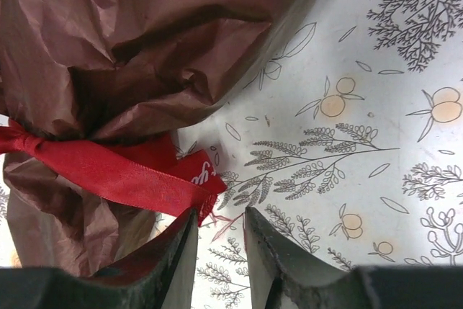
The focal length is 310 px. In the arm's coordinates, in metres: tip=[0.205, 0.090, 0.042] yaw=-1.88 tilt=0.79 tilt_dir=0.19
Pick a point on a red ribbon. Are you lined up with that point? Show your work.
Red ribbon: at (137, 176)
Going straight down, the gripper lands at: (249, 195)
Error right in the picture ≈ -0.032 m
Error up in the picture ≈ 0.019 m
Picture right, in the arm's axes = (cos(yaw), sin(yaw)) = (cos(-1.88), sin(-1.88)) = (-0.304, -0.953)
Picture up, in the arm's axes = (-sin(yaw), cos(yaw)) = (0.953, -0.304)
Move = error right · picture right + error up · picture up = -0.032 · (-0.304, -0.953) + 0.019 · (0.953, -0.304) = (0.028, 0.025) m
New position = tip + move = (0.205, 0.090) + (0.028, 0.025) = (0.233, 0.115) m
Distance to move = √(0.028² + 0.025²) = 0.038 m
Lined up (within 0.02 m)? 0.038 ≥ 0.02, so no
